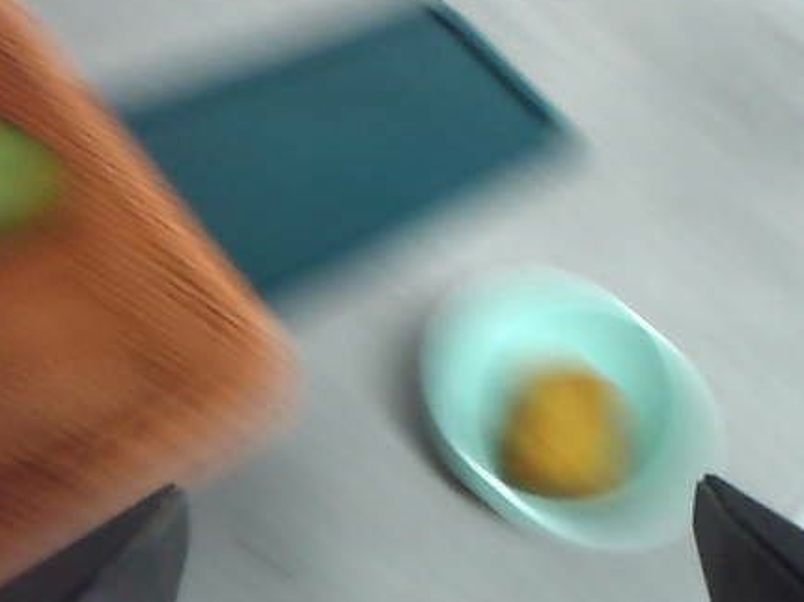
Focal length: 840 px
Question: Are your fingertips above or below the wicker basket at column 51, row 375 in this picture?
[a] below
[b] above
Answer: a

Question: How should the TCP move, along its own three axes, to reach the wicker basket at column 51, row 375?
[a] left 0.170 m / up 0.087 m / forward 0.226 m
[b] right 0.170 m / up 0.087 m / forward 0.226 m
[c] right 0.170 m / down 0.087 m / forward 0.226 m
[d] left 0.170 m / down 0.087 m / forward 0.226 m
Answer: d

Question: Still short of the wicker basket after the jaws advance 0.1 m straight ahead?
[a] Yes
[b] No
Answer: a

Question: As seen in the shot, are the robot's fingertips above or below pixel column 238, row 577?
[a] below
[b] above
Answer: b

